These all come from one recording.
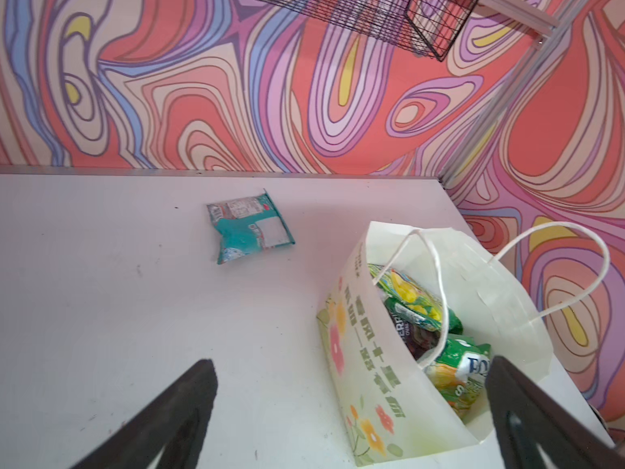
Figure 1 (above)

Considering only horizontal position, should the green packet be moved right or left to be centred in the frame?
left
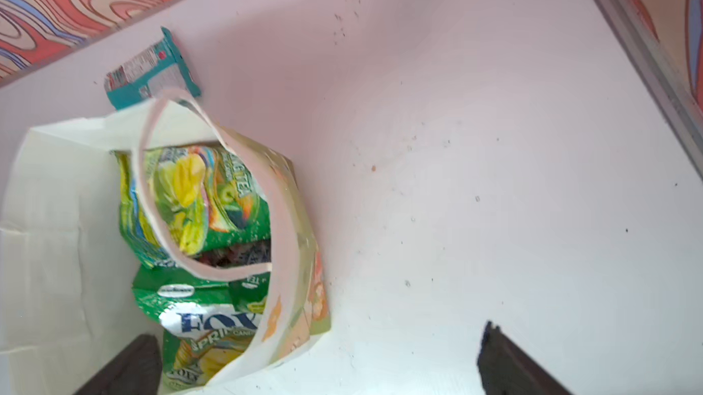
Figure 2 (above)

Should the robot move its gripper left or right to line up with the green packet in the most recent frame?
left
